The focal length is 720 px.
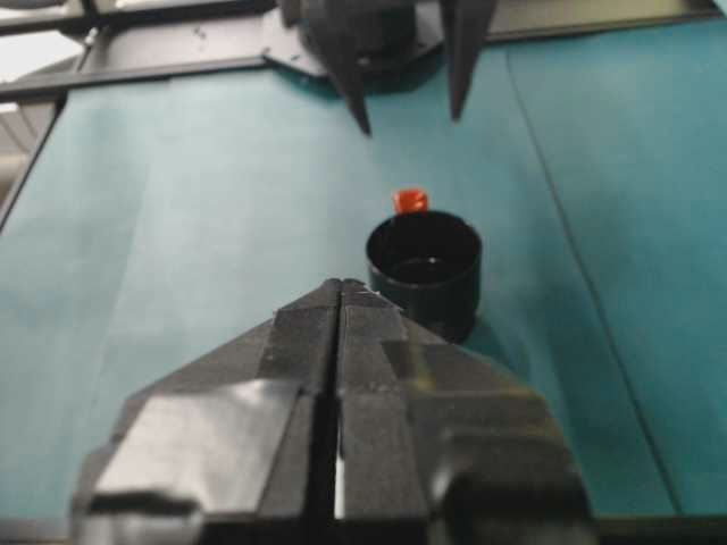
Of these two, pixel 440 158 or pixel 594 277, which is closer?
pixel 594 277

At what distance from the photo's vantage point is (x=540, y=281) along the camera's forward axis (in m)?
0.498

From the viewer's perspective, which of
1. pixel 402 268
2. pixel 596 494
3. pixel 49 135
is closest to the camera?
pixel 596 494

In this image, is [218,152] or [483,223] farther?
[218,152]

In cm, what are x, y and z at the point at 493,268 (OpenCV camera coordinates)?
(8.3, -2.7, 51.1)

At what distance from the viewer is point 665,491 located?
1.239 ft

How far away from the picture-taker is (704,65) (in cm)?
69.5

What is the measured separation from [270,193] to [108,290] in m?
0.155

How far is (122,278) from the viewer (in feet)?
1.760

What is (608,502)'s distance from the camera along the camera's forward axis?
37.6cm

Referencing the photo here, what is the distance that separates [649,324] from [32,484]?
393 mm

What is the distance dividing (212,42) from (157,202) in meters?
0.310

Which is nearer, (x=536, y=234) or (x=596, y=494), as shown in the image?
(x=596, y=494)

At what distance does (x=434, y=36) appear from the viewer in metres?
0.749

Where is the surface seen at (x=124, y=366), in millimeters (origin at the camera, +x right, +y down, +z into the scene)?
(-169, 40, 473)

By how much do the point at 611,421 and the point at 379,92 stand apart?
42.6cm

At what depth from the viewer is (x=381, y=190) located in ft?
1.931

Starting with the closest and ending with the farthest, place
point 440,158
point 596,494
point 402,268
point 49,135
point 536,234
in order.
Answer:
point 596,494, point 402,268, point 536,234, point 440,158, point 49,135

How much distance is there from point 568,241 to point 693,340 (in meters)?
0.119

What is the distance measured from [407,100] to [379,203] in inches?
6.48

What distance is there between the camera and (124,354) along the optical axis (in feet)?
1.577

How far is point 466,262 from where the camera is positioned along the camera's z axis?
1.505 feet

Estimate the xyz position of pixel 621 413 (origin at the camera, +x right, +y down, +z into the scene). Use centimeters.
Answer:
(14.3, 6.3, 41.5)
